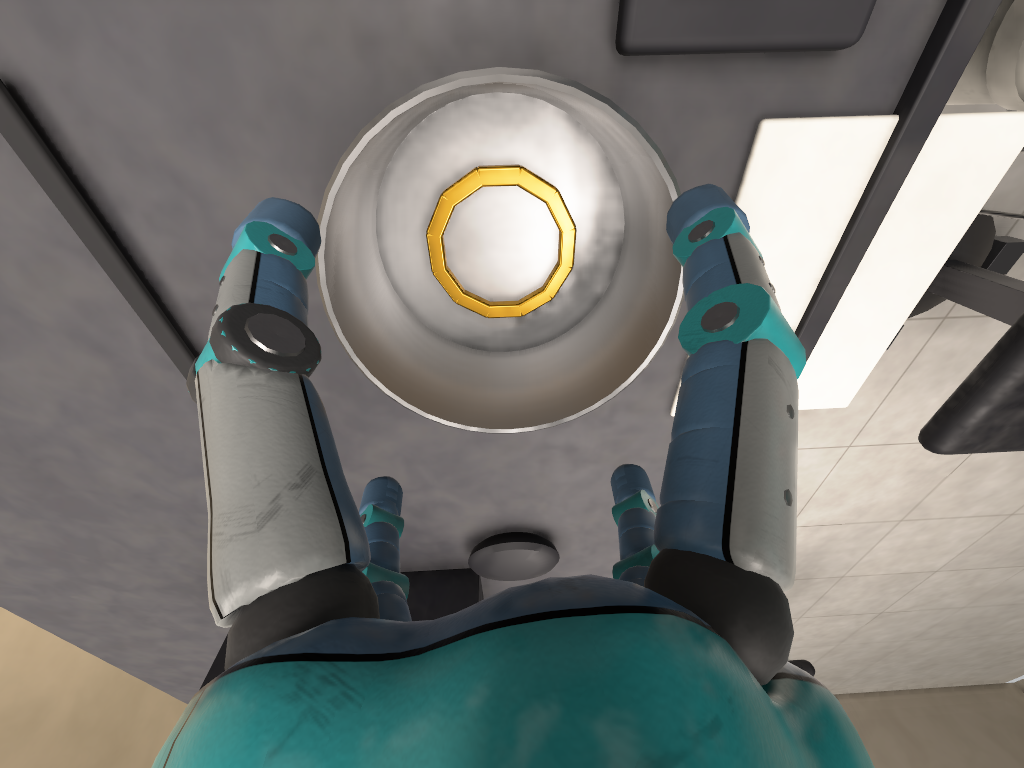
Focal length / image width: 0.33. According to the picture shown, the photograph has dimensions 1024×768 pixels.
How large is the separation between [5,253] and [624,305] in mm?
424

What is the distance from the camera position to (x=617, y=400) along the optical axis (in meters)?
0.36

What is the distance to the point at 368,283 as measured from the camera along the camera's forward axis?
232 millimetres

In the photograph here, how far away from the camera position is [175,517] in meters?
0.43

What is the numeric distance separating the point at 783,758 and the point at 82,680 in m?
2.82

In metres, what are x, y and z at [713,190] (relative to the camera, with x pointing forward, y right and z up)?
(0.086, 0.047, 0.045)

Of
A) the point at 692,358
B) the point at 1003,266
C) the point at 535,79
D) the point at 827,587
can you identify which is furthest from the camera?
the point at 827,587

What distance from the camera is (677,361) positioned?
1.090 ft

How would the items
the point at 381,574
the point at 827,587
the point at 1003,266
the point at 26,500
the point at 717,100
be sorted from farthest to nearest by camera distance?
the point at 827,587 > the point at 1003,266 > the point at 26,500 > the point at 717,100 > the point at 381,574

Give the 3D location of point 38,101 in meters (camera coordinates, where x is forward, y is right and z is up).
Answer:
(0.207, -0.265, 0.158)

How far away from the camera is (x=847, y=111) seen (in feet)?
0.74

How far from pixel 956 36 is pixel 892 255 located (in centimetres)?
12.8

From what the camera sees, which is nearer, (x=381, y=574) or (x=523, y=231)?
(x=381, y=574)

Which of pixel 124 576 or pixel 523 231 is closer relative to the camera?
pixel 523 231

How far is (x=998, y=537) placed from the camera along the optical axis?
6.842 ft

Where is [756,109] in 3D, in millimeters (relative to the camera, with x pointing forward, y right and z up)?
(224, 148, 167)

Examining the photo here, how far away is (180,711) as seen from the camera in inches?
82.96

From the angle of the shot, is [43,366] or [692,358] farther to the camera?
[43,366]

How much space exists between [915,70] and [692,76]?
13.1 cm

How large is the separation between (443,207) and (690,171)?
163mm

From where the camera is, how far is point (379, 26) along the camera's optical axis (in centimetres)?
19.5

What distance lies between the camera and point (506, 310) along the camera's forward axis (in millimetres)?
279

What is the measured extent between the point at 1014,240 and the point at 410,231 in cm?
163.4
